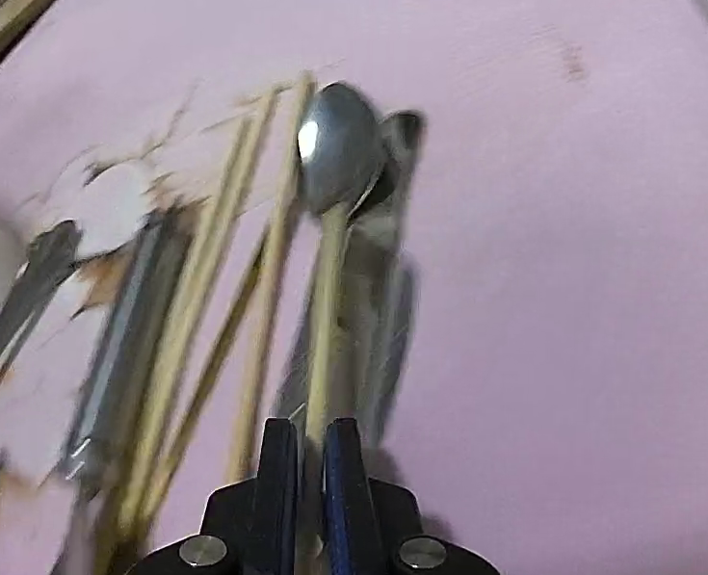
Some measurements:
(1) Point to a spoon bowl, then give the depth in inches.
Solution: (342, 160), 7in
